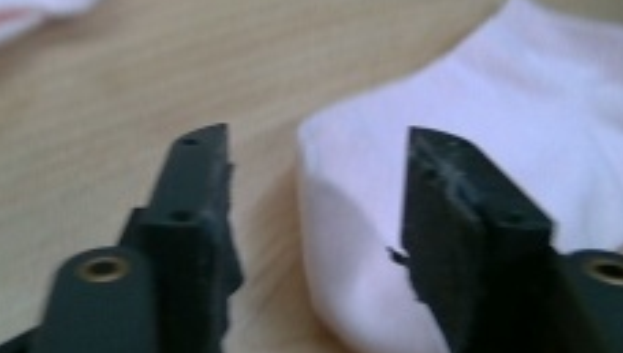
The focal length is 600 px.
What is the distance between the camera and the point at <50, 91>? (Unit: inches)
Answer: 5.9
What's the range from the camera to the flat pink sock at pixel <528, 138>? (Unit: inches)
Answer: 7.5
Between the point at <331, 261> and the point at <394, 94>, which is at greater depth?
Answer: point at <394, 94>
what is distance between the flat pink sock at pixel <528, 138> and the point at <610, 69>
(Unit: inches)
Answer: 2.3
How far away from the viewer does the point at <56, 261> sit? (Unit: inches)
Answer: 4.9
